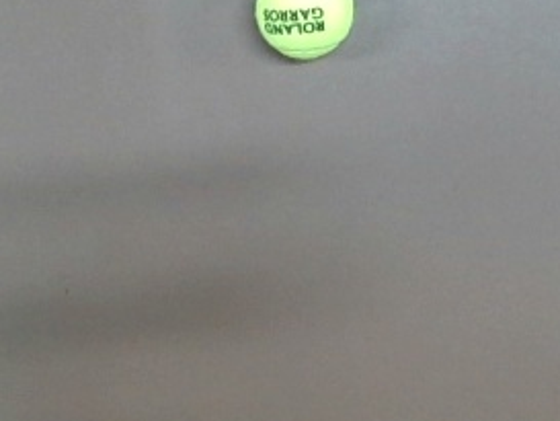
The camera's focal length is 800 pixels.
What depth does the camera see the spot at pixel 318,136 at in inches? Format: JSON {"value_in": 24}
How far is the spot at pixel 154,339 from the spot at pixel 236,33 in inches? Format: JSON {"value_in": 10}
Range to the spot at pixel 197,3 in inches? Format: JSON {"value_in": 23}
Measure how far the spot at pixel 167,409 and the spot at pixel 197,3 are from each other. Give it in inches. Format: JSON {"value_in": 13}
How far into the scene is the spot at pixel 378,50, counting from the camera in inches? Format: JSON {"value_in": 23}
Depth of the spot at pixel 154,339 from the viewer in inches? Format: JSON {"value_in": 25}
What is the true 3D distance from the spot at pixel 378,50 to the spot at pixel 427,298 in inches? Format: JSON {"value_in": 8}
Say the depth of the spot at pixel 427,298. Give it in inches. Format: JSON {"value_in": 25}
